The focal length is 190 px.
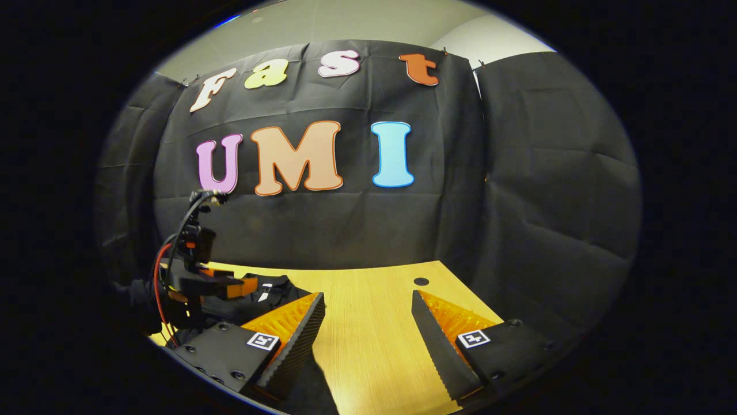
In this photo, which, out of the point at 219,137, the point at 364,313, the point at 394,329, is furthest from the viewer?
the point at 219,137

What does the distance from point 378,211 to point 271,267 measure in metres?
0.573

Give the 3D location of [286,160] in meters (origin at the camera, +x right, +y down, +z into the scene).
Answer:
(-0.317, -0.305, 0.700)

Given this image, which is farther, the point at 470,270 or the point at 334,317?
the point at 470,270

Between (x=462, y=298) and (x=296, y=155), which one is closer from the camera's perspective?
(x=462, y=298)

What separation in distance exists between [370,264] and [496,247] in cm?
72.6

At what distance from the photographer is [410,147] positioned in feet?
2.512

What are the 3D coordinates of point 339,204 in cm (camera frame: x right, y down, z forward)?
(-9.6, -9.8, 78.2)

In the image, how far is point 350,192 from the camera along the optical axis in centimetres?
77.7

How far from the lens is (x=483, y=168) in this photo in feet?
2.782

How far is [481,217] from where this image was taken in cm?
91.8

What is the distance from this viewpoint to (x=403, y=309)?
50.3 centimetres

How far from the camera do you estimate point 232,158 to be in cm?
64.7

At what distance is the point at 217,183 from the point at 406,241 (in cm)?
94.3

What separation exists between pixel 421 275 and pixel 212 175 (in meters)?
1.065

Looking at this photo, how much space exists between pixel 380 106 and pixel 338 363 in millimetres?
1030

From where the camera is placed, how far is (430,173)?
80.5cm

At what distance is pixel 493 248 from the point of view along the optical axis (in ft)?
2.978

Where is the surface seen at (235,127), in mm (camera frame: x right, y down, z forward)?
(-589, -512, 615)

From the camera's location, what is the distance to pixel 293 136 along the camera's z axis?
0.681 meters

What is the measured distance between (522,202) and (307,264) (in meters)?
1.111

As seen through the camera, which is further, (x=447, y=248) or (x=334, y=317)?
(x=447, y=248)

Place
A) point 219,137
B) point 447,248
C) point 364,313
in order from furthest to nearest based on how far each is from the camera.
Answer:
point 447,248, point 219,137, point 364,313
